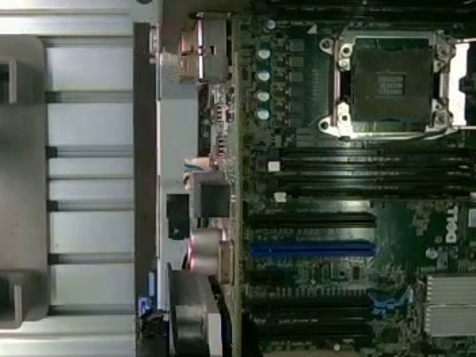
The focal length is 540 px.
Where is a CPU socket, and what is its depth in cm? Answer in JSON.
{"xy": [388, 73], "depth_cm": 37.1}
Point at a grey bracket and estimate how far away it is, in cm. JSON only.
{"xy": [12, 297], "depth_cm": 38.0}
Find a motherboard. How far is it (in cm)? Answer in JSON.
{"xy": [395, 128], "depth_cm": 37.6}
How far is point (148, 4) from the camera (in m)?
0.234
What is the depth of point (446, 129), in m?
0.373
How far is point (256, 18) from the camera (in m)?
0.366
